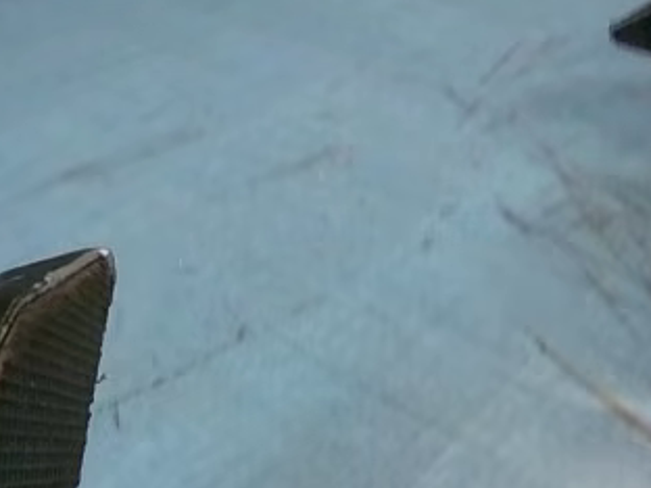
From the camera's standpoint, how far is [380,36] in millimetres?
317

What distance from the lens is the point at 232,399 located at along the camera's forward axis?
171 mm

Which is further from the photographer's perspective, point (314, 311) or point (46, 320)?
point (314, 311)

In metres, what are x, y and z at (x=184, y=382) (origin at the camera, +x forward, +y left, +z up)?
(0.175, 0.030, -0.029)

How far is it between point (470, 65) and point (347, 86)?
4.7cm

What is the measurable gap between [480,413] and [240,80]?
0.544ft

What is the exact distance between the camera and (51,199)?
233 mm

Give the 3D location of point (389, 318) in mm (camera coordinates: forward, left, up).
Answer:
(189, -14, -17)

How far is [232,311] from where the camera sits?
0.192 m

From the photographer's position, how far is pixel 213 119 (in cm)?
26.7

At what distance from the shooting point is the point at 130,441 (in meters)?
0.163

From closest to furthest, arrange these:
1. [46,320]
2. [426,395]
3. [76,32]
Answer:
[46,320]
[426,395]
[76,32]

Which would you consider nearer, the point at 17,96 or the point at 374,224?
the point at 374,224

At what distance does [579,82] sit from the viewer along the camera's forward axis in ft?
0.916

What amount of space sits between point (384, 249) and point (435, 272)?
0.049ft

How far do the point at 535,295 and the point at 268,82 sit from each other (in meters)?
0.137

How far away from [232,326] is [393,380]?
39mm

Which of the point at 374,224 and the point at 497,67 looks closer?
the point at 374,224

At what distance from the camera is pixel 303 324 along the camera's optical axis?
0.188 meters

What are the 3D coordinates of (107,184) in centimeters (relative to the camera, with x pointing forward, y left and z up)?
(23.8, 6.3, 1.7)

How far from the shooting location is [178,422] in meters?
0.167

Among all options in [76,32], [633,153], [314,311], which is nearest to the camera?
[314,311]

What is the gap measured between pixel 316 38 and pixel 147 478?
20.6 centimetres
